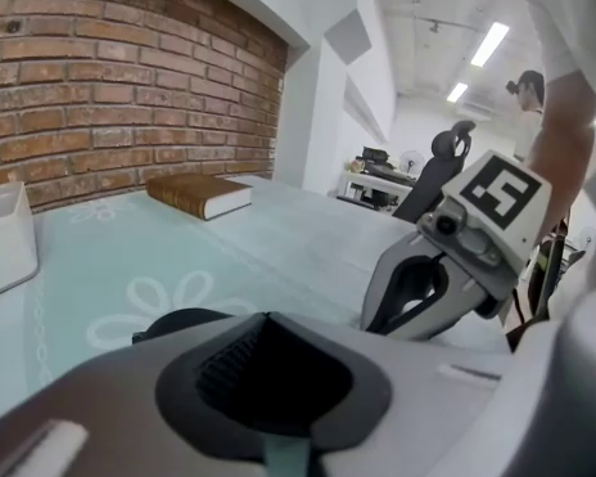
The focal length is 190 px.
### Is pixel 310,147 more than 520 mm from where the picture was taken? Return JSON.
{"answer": true}

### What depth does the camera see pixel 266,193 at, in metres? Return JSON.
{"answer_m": 0.580}

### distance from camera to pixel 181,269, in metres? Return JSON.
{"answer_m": 0.212}

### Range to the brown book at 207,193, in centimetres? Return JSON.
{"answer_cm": 34.5}

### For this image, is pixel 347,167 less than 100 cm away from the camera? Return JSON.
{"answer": false}

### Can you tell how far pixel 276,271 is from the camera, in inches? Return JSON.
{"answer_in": 10.1}

